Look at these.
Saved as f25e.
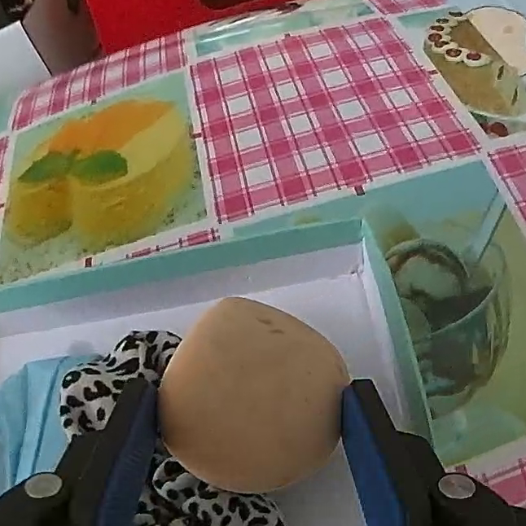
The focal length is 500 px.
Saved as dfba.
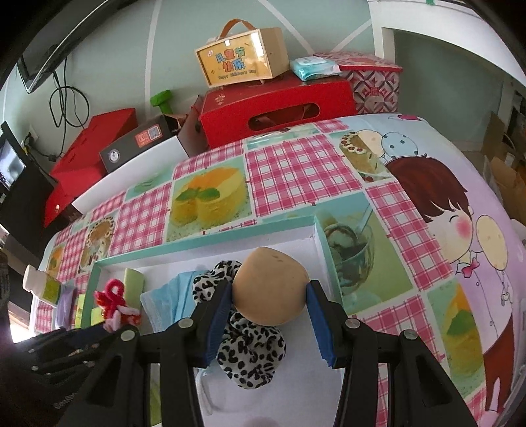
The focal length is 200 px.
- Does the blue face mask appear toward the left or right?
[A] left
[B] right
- A
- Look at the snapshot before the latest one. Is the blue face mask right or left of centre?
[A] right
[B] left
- B
